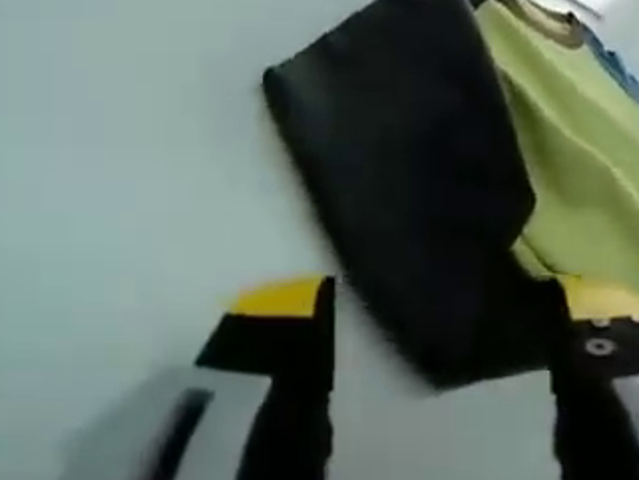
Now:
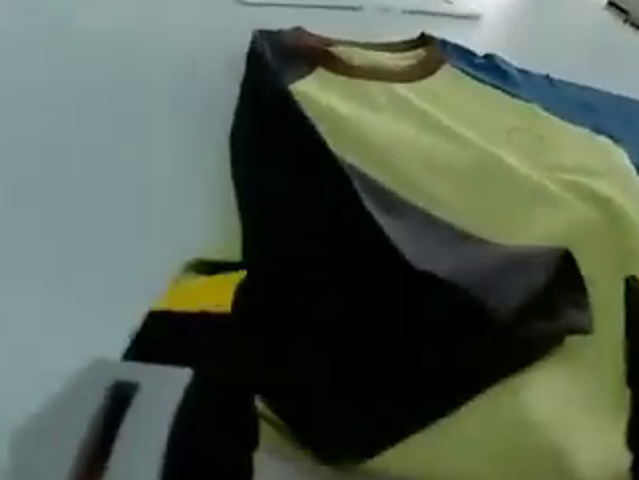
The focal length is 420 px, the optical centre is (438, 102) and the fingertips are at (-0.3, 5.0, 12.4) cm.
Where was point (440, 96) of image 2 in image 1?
[578, 68]
